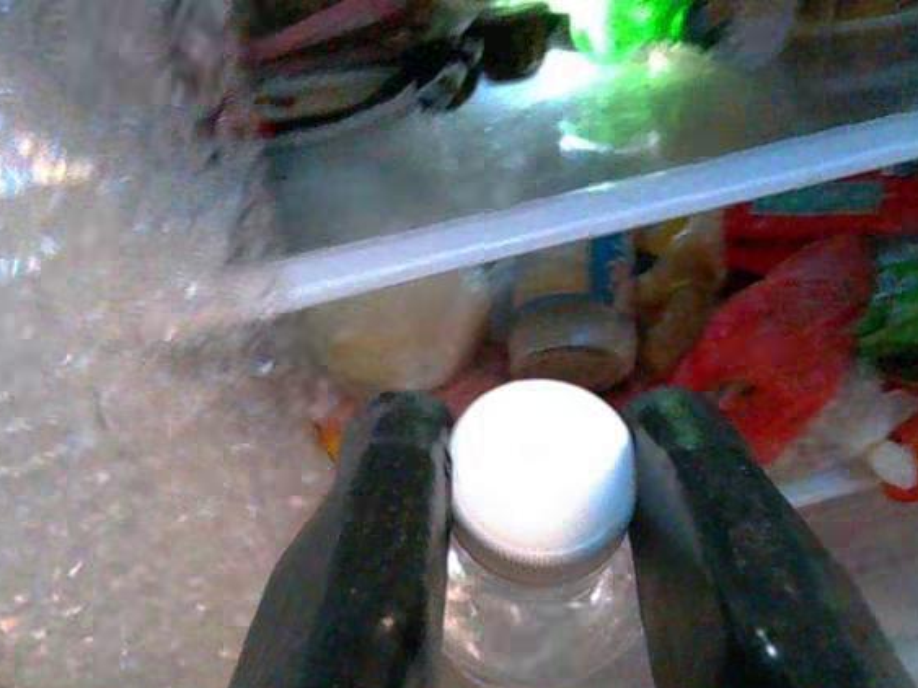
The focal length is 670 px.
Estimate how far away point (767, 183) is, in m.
0.276
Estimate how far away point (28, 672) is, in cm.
15.7
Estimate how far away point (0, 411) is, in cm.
11.8
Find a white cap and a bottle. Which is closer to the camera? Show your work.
White cap: pixel (543, 485), depth ≈ 8.4 cm
Bottle: pixel (540, 612), depth ≈ 10.8 cm
Comparison: 8.4 < 10.8
Closer to the camera: white cap
